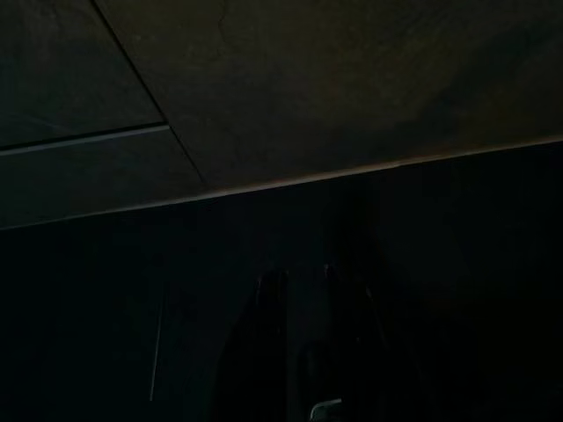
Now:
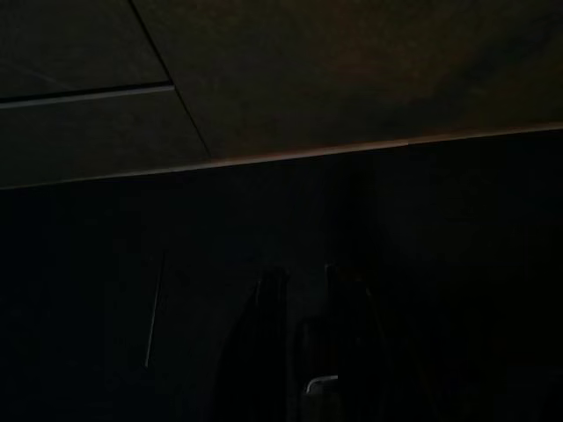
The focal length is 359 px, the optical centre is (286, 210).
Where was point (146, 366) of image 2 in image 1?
[151, 399]
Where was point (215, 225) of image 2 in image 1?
[216, 254]
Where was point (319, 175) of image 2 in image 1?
[315, 200]
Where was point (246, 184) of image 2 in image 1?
[244, 212]
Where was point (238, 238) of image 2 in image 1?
[239, 266]
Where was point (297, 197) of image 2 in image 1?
[294, 223]
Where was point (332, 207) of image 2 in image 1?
[329, 230]
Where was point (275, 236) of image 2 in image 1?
[275, 262]
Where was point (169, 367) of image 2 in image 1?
[174, 399]
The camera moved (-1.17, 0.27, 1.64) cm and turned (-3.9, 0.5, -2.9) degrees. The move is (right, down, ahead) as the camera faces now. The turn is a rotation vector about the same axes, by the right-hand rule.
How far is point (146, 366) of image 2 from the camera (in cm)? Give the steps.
In image 1: (151, 399)
Lens distortion: small
Corrected for the turn = (151, 399) rotated by (3.9, -0.5, 2.9) degrees = (143, 363)
Parallax in x = 143 - 146 = -3 px, too small to triangulate
Depth: about 62.0 cm
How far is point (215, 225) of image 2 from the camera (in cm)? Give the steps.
In image 1: (216, 254)
Lens distortion: small
Corrected for the turn = (216, 254) rotated by (3.9, -0.5, 2.9) degrees = (212, 226)
Parallax in x = 212 - 215 = -3 px, too small to triangulate
Depth: about 68.9 cm
